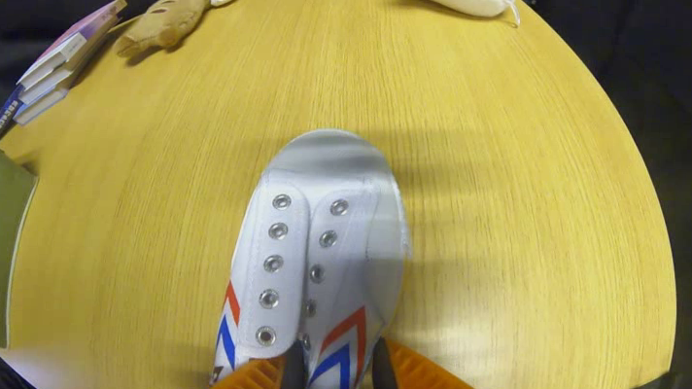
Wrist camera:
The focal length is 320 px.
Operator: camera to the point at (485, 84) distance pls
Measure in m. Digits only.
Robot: 0.241
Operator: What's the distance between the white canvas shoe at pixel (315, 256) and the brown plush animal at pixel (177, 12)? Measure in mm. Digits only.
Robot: 447
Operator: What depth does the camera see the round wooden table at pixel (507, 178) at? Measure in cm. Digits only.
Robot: 19.3
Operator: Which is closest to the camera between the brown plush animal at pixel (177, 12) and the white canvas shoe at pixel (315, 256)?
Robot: white canvas shoe
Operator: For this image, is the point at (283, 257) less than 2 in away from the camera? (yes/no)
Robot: No
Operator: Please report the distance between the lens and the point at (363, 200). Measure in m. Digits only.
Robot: 0.150
